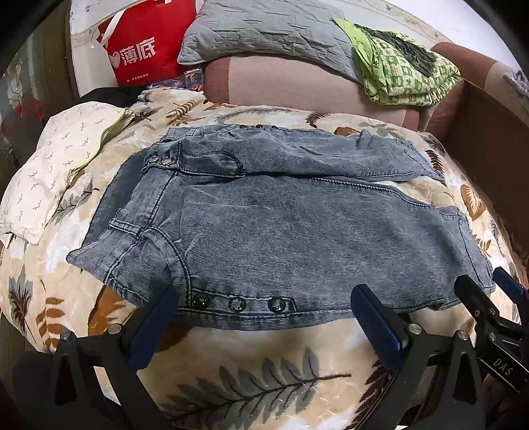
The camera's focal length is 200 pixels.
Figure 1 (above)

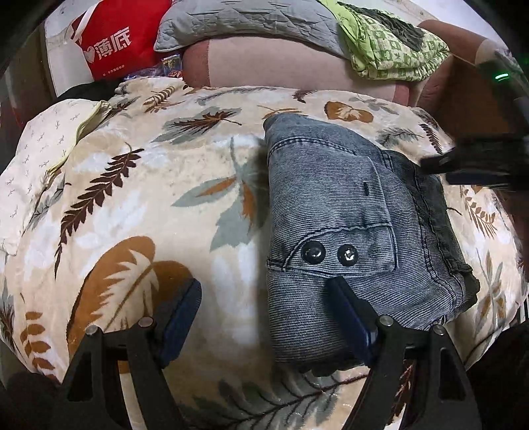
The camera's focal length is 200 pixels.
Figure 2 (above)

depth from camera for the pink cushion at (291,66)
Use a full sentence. The photo places the pink cushion at (291,66) at a depth of 453 mm.
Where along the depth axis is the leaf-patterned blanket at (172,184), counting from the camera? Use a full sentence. The leaf-patterned blanket at (172,184) is at a depth of 206 mm.
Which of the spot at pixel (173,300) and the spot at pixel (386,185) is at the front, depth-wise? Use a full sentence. Weighing the spot at pixel (173,300) against the spot at pixel (386,185) for camera distance, the nearer is the spot at pixel (173,300).
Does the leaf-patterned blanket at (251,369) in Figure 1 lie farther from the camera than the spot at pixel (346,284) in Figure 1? nope
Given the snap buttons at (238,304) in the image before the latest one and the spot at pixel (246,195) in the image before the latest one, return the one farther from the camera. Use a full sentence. Of the snap buttons at (238,304) in the image before the latest one and the spot at pixel (246,195) in the image before the latest one, the one farther from the camera is the spot at pixel (246,195) in the image before the latest one.
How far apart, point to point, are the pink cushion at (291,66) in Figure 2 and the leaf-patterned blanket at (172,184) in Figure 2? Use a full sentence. The 3D distance between the pink cushion at (291,66) in Figure 2 and the leaf-patterned blanket at (172,184) in Figure 2 comes to 522 mm.
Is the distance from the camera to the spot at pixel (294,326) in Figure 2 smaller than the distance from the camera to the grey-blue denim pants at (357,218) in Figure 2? yep
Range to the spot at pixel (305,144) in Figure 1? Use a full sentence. The spot at pixel (305,144) in Figure 1 has a depth from the camera of 350 mm.
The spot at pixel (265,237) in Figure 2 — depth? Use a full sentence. The camera is separated from the spot at pixel (265,237) in Figure 2 by 172 mm.
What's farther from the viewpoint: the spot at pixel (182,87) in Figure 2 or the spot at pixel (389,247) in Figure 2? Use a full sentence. Comparing the spot at pixel (389,247) in Figure 2 and the spot at pixel (182,87) in Figure 2, the more distant object is the spot at pixel (182,87) in Figure 2.
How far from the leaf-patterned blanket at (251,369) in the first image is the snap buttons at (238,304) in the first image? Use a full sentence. The straight-line distance between the snap buttons at (238,304) in the first image and the leaf-patterned blanket at (251,369) in the first image is 58 mm.
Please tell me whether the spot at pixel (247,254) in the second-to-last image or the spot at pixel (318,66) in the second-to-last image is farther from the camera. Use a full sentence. Comparing the spot at pixel (318,66) in the second-to-last image and the spot at pixel (247,254) in the second-to-last image, the more distant object is the spot at pixel (318,66) in the second-to-last image.
